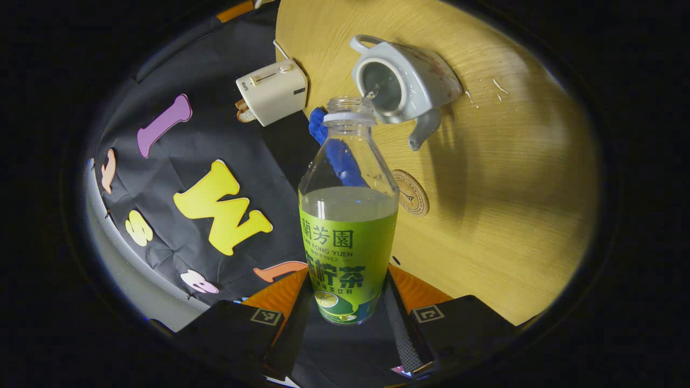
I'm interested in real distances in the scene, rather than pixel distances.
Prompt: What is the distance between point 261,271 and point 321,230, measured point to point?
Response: 72.8 cm

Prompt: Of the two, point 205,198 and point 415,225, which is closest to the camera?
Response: Point 415,225

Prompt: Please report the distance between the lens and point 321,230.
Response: 8.7 cm

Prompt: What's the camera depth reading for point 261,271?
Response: 62.5 cm

